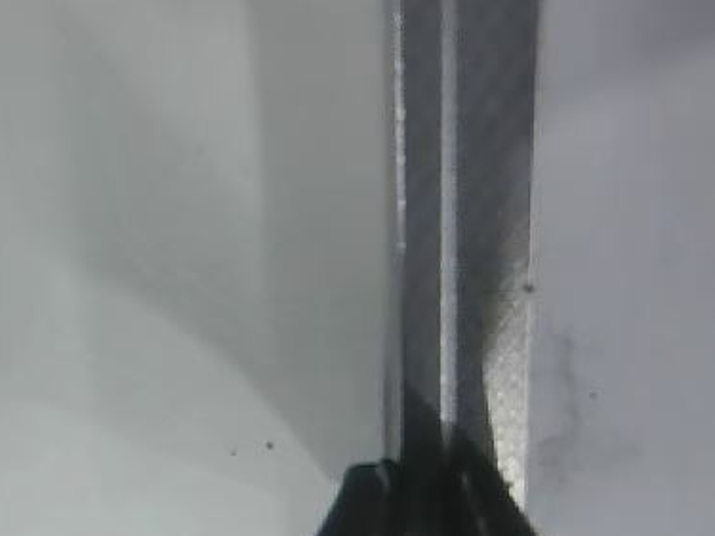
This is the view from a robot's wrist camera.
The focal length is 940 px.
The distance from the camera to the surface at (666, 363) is 0.12 m.
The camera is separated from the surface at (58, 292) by 0.12 m.
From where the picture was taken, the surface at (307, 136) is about 0.11 m away.
